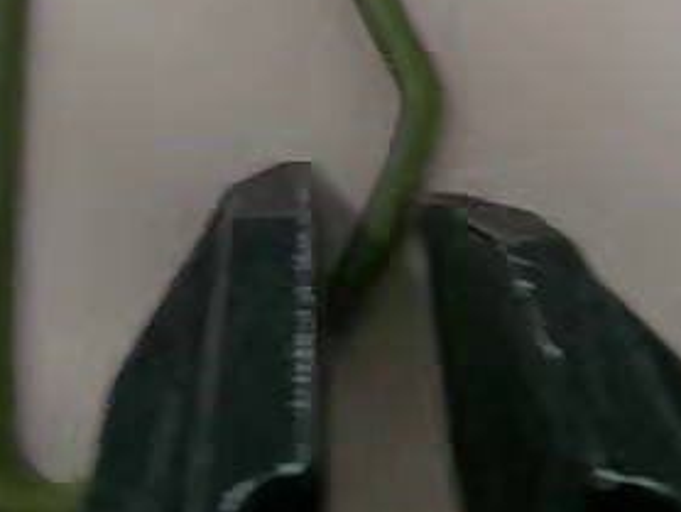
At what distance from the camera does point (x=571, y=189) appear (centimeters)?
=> It's about 11.5 centimeters away.
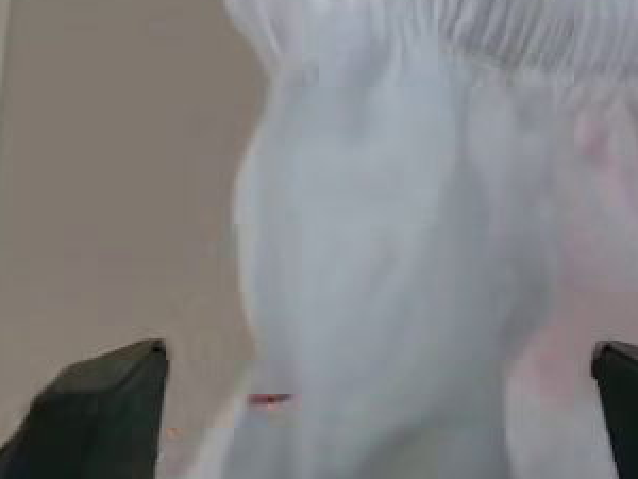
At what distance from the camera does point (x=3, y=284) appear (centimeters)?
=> It's about 33.7 centimeters away.
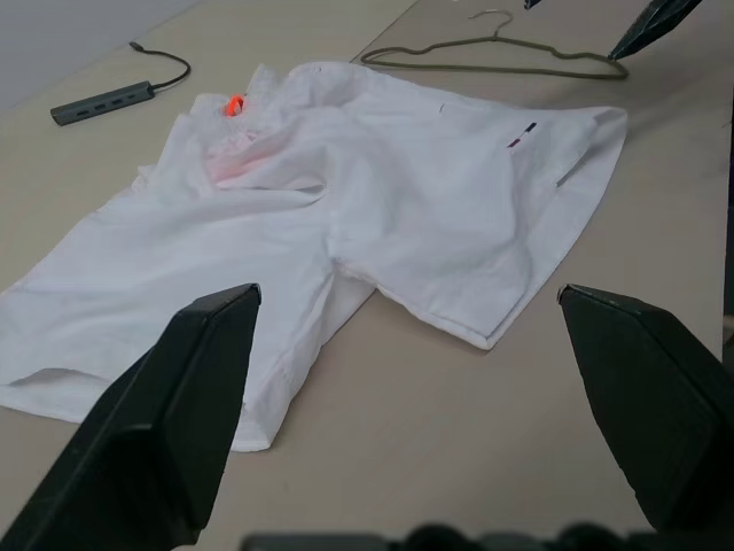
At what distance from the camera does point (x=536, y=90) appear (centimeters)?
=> It's about 44.2 centimeters away.
